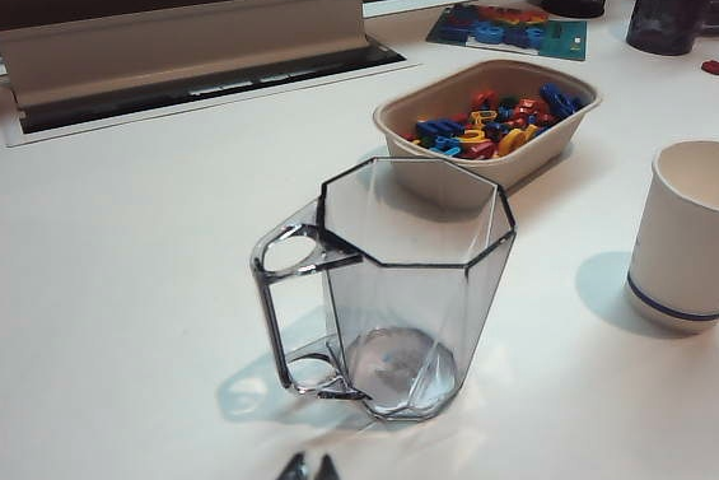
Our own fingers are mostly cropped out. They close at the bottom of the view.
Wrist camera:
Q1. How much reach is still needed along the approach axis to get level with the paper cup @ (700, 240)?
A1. About 18.2 cm.

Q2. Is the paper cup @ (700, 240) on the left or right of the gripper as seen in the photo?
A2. The paper cup @ (700, 240)? right.

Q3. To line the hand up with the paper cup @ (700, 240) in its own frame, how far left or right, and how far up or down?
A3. Move 16.7 cm right and 5.2 cm down.

